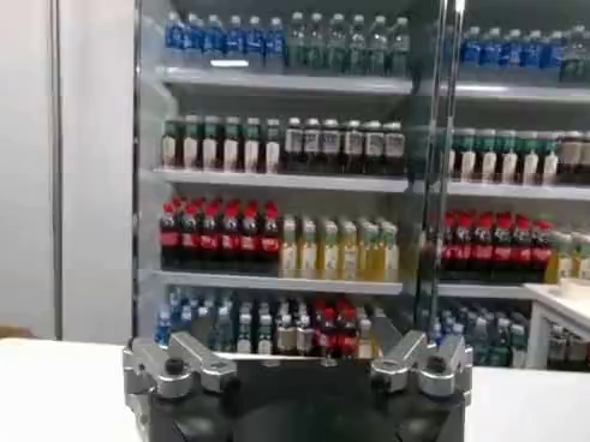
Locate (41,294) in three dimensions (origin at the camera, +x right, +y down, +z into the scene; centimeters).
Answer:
(-129.8, 37.8, 193.2)

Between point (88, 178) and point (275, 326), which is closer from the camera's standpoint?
point (275, 326)

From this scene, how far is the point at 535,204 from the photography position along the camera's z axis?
1.737 meters

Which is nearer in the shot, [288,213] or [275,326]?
[275,326]

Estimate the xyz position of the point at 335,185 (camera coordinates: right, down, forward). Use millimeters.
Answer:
(137, -121, 1376)

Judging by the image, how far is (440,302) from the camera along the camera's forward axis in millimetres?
1621

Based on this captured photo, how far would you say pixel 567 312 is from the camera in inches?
41.66

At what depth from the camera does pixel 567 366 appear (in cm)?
141.5

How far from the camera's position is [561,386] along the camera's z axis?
0.621 m

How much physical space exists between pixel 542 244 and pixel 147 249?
1387 millimetres

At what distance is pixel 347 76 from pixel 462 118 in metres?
0.522

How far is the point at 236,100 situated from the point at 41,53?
41.42 inches

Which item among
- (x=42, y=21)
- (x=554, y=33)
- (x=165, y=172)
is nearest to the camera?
(x=165, y=172)

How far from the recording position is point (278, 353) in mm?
1420

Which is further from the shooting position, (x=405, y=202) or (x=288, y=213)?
(x=288, y=213)

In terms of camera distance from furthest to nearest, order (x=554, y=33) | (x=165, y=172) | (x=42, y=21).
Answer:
(x=42, y=21) → (x=554, y=33) → (x=165, y=172)

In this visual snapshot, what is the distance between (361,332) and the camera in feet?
4.693

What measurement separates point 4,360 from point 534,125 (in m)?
1.915

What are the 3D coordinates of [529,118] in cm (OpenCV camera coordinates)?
(96.0, -42.2, 169.2)

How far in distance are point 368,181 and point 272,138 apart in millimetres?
367

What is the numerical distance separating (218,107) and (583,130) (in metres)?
1.536

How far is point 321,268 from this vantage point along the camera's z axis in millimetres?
1423

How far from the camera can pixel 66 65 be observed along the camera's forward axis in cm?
184.6
